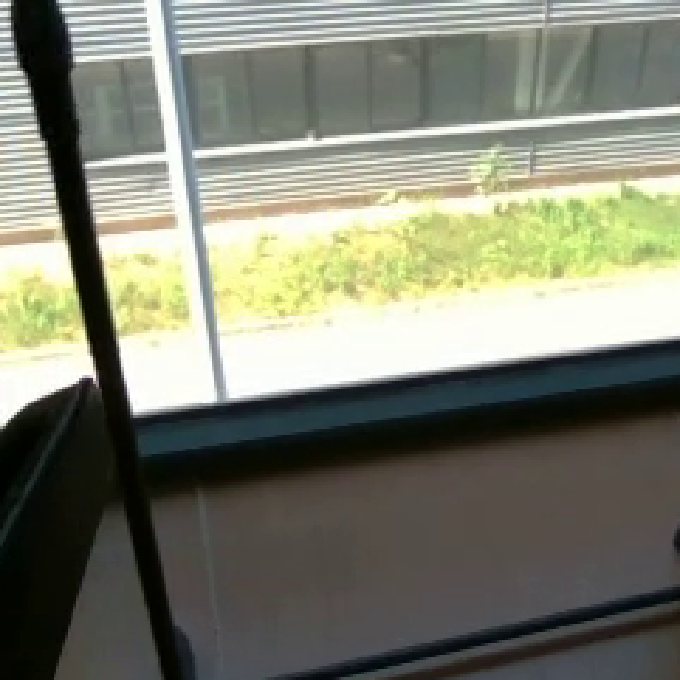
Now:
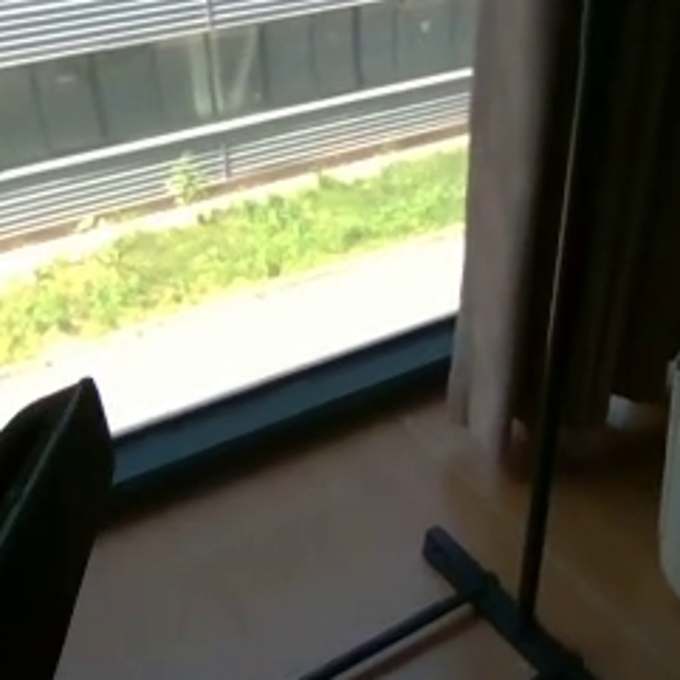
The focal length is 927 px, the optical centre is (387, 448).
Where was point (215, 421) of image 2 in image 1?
[468, 406]
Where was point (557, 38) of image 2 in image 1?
out of view
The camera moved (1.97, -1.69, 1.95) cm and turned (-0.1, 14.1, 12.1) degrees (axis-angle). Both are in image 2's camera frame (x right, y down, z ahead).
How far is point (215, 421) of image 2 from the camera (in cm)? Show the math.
Match in image 1: (468, 406)
Lens distortion: small
With the camera's turn undone = (468, 406) rotated by (0.1, -14.1, -12.1) degrees = (229, 412)
Disparity in x = 229 − 215 = 14 px
Pixels from centre = 229 − 387 = -158 px
Depth = (focal length × move right − pixels from centre × move ahead) ÷ disparity = (927 × 1.97 − (-158) × 1.95) ÷ 14 = (1826.19 − (-308.1)) ÷ 14 = 2134.29 ÷ 14 = 152.4 cm
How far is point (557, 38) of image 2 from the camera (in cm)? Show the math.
Match in image 1: out of view, so can't triangulate
Depth ≈ 107.3 cm
